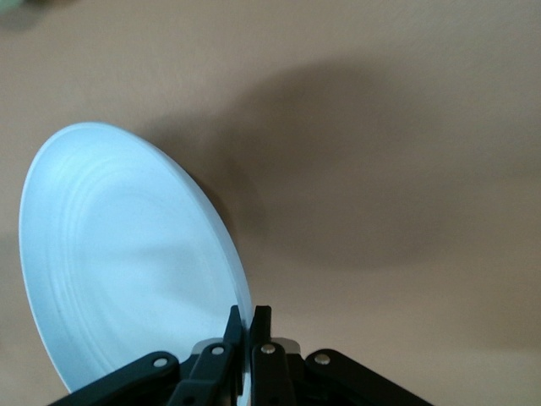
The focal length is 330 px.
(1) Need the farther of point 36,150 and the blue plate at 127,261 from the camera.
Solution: point 36,150
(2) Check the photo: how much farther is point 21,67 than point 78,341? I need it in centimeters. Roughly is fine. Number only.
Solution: 10
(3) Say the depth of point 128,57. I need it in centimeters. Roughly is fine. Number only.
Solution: 30
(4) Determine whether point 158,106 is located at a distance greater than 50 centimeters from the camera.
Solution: No
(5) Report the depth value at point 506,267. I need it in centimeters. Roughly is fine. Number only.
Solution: 29
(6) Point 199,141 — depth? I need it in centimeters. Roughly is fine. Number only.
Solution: 32
